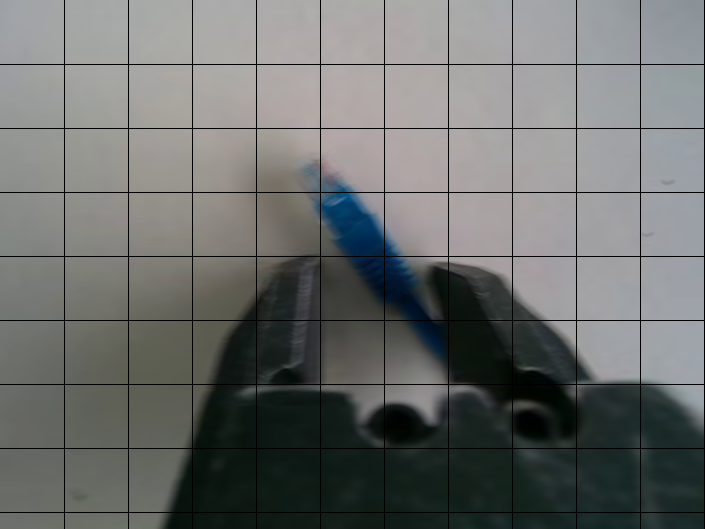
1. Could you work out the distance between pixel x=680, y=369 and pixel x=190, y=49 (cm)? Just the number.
15.8
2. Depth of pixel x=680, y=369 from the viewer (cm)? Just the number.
12.1
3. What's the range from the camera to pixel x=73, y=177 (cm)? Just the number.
10.6
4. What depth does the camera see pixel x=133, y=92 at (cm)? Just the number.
10.8
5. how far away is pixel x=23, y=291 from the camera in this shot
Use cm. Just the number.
10.5
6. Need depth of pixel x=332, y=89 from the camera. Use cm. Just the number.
11.3
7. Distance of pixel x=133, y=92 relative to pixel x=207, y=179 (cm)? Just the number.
2.9
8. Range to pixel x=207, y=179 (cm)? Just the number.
10.9
